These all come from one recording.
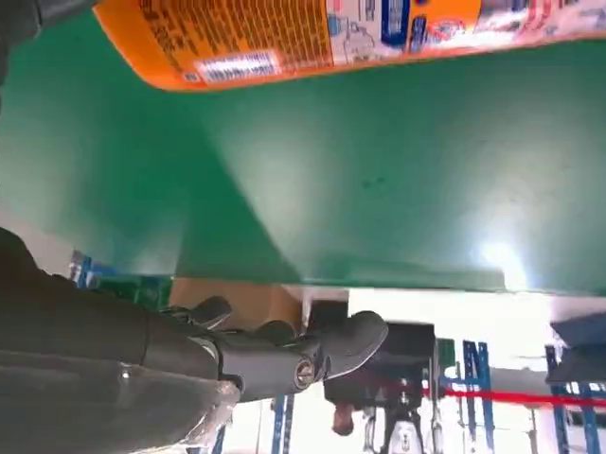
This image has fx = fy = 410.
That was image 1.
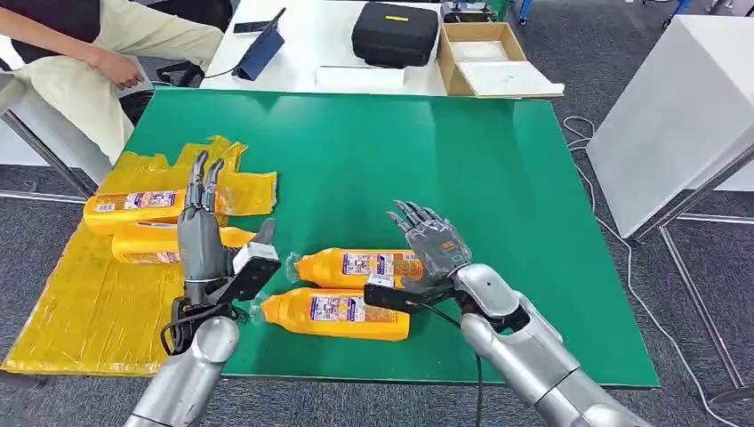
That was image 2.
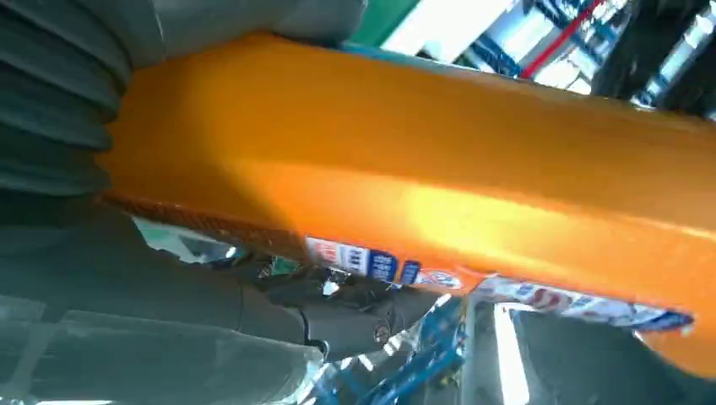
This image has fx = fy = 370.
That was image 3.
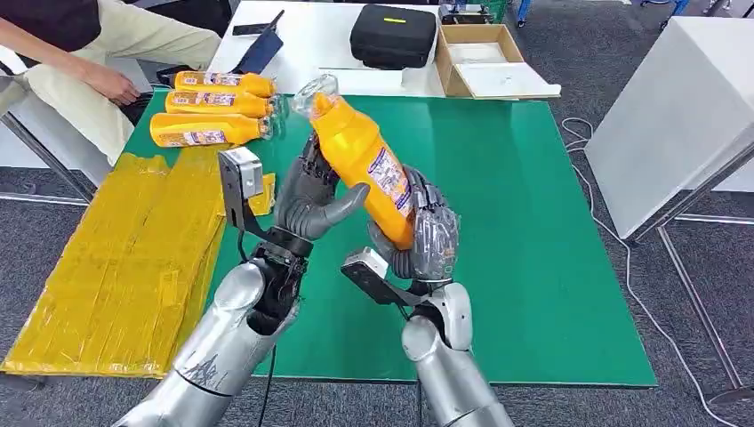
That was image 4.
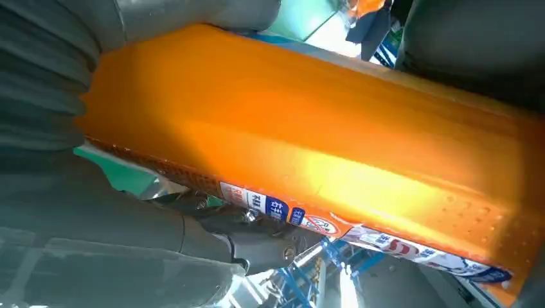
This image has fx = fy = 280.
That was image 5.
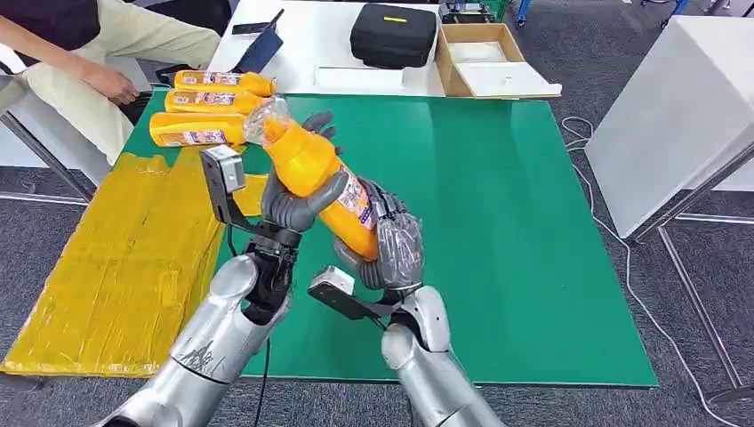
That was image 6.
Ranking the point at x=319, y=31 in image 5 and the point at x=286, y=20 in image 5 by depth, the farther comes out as the point at x=319, y=31 in image 5.
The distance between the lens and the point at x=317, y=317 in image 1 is 89cm.
